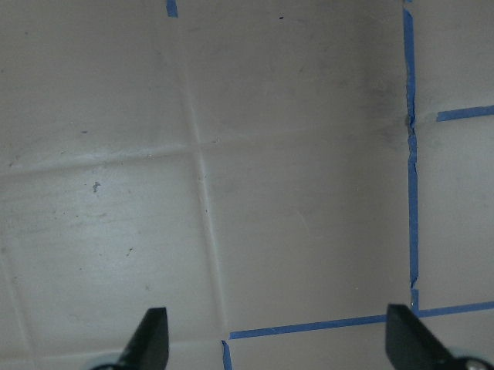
Operator: The gripper must shift which way to line up with the tape near 477,111, left or right? Answer in JSON.
Robot: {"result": "right"}
Operator: How much up-down offset separates the tape near 477,111 from the TCP's approach line in the tool frame in centimeters? Answer in JSON. Count up as positive.
Robot: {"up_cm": 11.2}
Operator: Project the fingertip-to-tape near 477,111 vector onto the approach axis: how long is it in centimeters? Answer in JSON.
Robot: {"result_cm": 24.5}
